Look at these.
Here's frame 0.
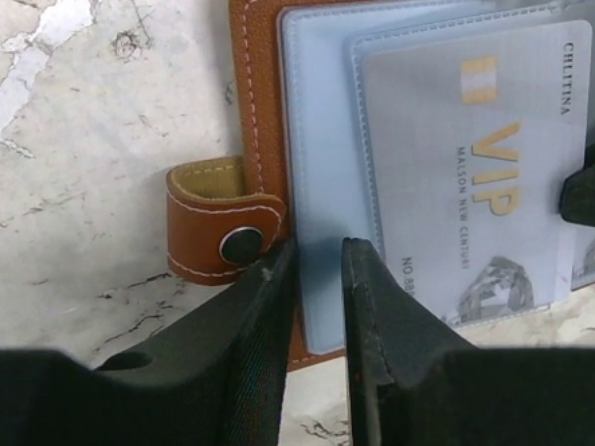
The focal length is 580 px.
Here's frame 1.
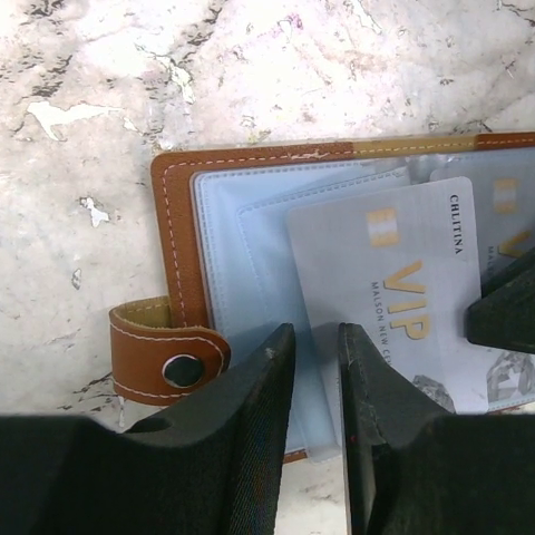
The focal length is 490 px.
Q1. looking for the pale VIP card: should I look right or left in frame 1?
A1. right

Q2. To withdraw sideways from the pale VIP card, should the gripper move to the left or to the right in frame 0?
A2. left

